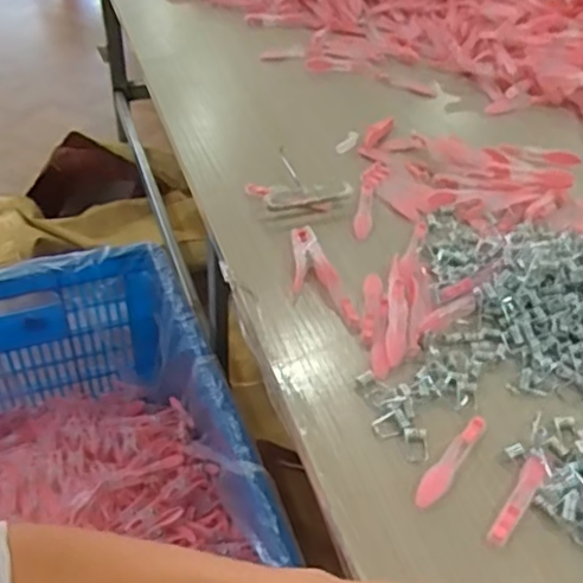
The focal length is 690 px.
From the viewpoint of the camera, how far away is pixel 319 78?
0.871 meters

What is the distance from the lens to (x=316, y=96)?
2.916 ft

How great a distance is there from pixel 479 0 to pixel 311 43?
212 mm

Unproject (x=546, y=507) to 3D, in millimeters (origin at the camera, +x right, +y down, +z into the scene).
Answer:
(149, 127, 416)

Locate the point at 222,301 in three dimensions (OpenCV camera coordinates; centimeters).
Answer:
(-10.0, 1.5, 98.8)

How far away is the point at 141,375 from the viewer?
129.4 centimetres

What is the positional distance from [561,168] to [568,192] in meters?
0.046

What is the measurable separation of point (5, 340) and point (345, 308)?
0.821 metres

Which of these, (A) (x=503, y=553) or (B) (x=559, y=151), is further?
(B) (x=559, y=151)

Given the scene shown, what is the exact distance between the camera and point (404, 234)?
618 millimetres

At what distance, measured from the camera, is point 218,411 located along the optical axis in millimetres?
904

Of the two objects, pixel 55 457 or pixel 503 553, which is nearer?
pixel 503 553

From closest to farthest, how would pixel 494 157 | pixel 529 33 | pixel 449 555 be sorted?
pixel 449 555 < pixel 494 157 < pixel 529 33

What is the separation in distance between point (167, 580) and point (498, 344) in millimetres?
308

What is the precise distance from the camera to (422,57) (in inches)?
34.81

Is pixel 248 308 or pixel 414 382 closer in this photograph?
pixel 414 382

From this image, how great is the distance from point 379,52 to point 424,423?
1.905 feet

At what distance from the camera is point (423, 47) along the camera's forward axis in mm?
895

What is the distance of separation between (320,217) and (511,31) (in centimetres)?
39.6

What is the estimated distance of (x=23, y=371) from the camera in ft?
3.982

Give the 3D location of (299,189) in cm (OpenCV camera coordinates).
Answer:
(0.6, -9.2, 63.8)

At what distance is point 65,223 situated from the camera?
155.0 centimetres

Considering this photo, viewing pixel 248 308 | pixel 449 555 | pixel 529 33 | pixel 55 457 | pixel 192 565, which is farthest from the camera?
pixel 55 457
